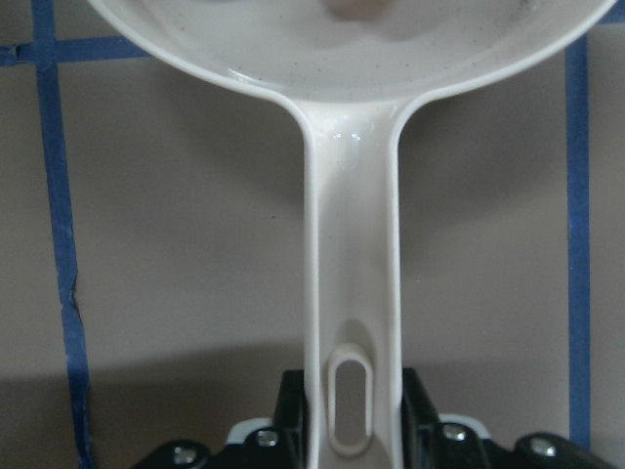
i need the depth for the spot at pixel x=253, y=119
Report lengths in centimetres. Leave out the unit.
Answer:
20.7
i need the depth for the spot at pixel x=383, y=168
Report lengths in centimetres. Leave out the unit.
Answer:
15.6
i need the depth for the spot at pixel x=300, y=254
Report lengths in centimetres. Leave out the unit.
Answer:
21.1
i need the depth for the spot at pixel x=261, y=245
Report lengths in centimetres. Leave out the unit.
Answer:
21.1
